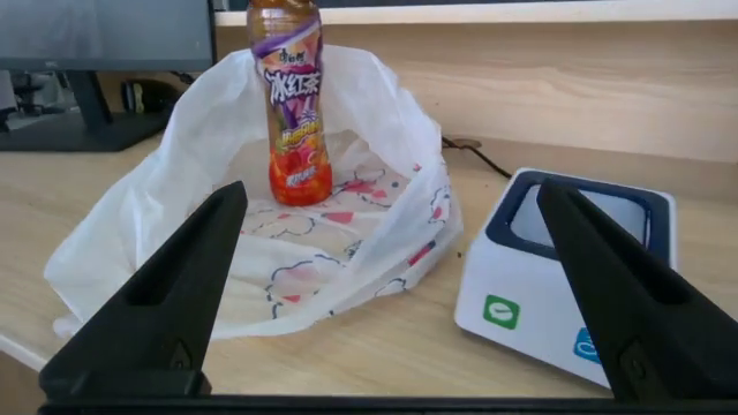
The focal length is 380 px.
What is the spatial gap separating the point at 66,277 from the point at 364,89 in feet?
0.953

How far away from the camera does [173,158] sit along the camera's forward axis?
31.5 cm

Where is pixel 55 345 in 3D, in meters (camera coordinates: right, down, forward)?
(-0.194, 0.088, 0.231)

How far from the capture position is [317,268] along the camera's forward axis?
281 millimetres

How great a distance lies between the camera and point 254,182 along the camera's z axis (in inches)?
15.98

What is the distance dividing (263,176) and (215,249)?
331 millimetres

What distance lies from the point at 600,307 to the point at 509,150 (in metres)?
0.460

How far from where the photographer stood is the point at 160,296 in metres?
0.079

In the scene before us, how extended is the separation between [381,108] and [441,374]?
0.264 m

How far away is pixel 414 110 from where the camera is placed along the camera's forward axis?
0.377 metres

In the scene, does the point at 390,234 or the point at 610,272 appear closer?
the point at 610,272

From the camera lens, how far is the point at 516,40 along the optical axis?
48.3 cm

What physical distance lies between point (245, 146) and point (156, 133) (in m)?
0.282

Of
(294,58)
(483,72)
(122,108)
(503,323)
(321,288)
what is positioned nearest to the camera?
(503,323)

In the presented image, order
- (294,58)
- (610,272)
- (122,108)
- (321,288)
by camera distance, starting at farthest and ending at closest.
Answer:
(122,108)
(294,58)
(321,288)
(610,272)

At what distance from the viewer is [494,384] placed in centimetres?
20.1

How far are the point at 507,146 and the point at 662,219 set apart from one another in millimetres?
322

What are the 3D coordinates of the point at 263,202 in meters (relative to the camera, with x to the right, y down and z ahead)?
(-0.108, -0.002, 0.386)

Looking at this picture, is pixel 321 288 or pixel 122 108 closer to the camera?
pixel 321 288

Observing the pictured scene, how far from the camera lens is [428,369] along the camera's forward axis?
210mm

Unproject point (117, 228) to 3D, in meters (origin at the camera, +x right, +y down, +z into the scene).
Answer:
(-0.182, 0.018, 0.270)

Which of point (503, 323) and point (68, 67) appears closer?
point (503, 323)

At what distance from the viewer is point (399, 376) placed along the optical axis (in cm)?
20.6
